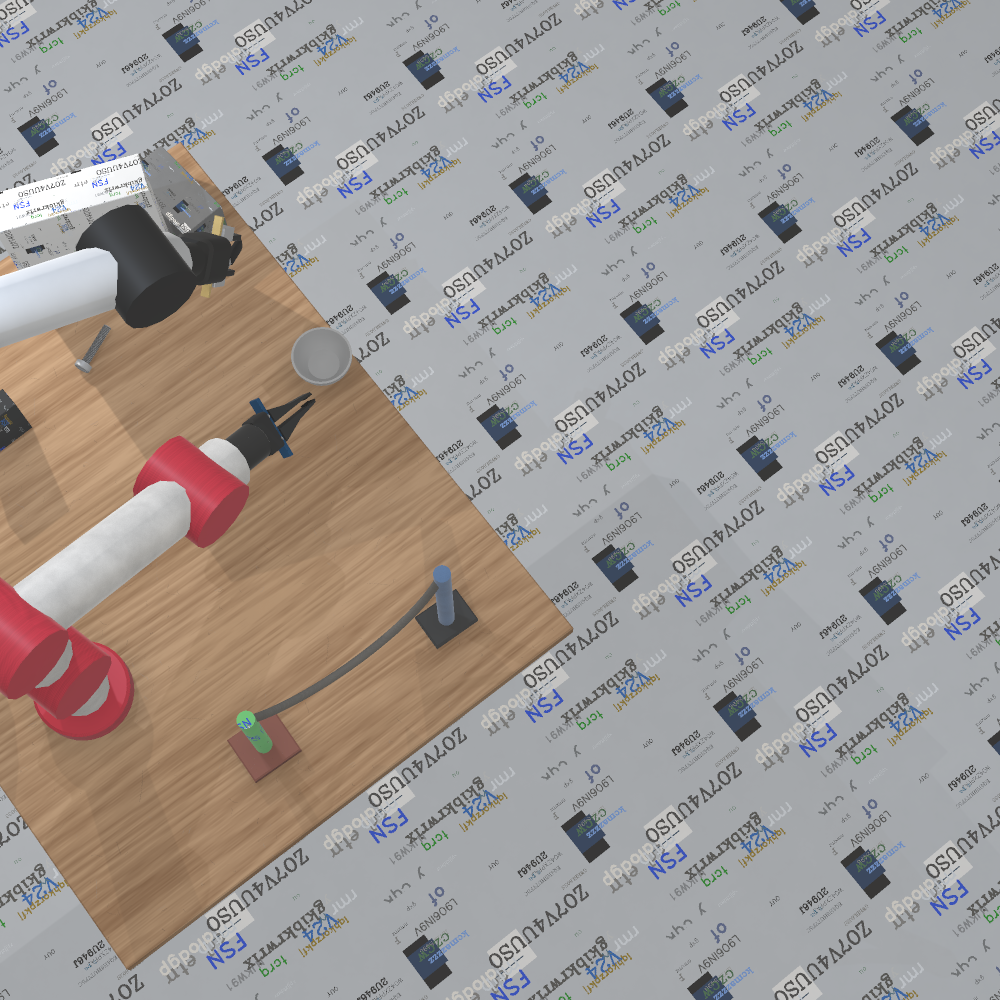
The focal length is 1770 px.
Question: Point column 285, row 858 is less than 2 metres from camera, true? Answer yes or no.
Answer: No

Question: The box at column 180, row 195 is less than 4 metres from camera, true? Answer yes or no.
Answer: Yes

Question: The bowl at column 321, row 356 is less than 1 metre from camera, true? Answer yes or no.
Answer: No

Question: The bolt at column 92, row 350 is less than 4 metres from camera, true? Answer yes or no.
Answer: Yes

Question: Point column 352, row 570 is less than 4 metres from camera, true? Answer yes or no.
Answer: Yes

